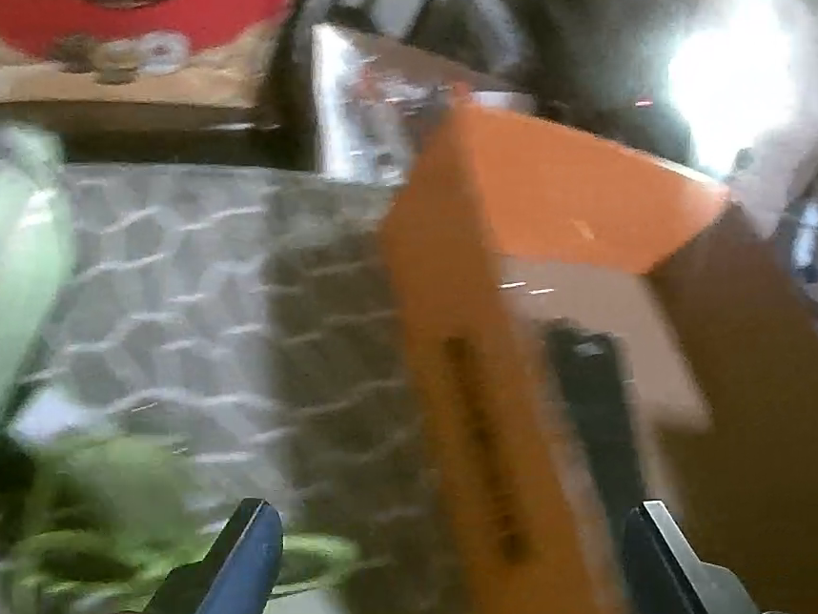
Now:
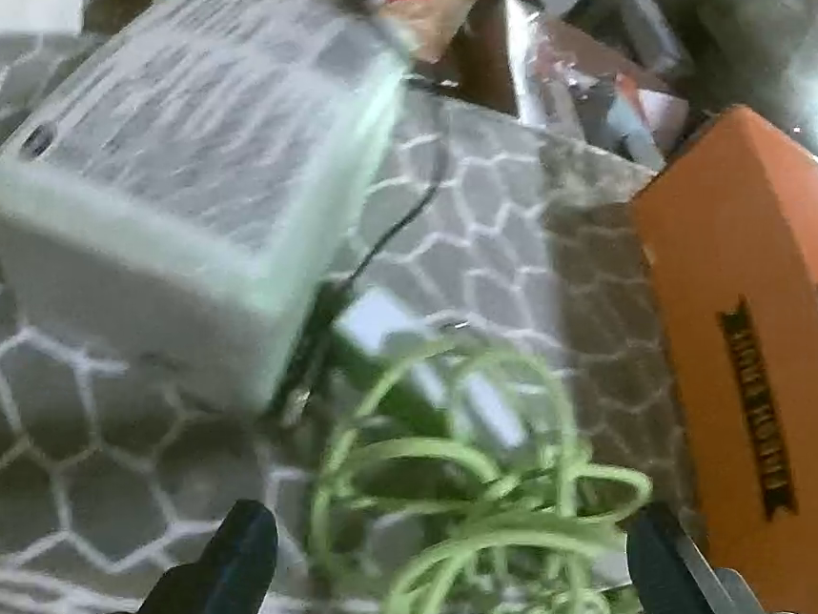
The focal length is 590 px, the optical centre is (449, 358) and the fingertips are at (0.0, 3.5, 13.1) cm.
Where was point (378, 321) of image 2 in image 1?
[51, 420]
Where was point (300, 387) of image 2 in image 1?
[1, 488]
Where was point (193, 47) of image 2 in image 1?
out of view
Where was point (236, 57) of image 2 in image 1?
out of view
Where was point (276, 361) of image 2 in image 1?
out of view
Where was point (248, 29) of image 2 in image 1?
out of view
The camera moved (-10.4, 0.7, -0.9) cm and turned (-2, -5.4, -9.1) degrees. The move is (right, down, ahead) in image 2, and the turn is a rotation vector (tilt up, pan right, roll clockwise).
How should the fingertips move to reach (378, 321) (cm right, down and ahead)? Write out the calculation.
Match in image 1: (51, 420)
Lens distortion: too large to triangulate
Depth by eye ~ 19.6 cm
Right of the camera = (x - centre x) * depth / focal length = (378 - 449) * 19.6 / 590 = -2.4 cm
Down from the camera = (y - centre y) * depth / focal length = (321 - 358) * 19.6 / 590 = -1.2 cm
From the fingertips = (right, down, depth) - fingertips = (-2.4, -1.2, 19.6) - (0.0, 3.5, 13.1) = (-2.4, -4.7, 6.5) cm
Would closing now pinch that exact spot? no
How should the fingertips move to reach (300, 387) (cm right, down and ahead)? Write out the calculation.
Match in image 1: (1, 488)
Lens distortion: too large to triangulate
Depth by eye ~ 18.7 cm
Right of the camera = (x - centre x) * depth / focal length = (300 - 449) * 18.7 / 590 = -4.7 cm
Down from the camera = (y - centre y) * depth / focal length = (387 - 358) * 18.7 / 590 = 0.9 cm
From the fingertips = (right, down, depth) - fingertips = (-4.7, 0.9, 18.7) - (0.0, 3.5, 13.1) = (-4.7, -2.6, 5.6) cm
Would closing now pinch that exact spot? no
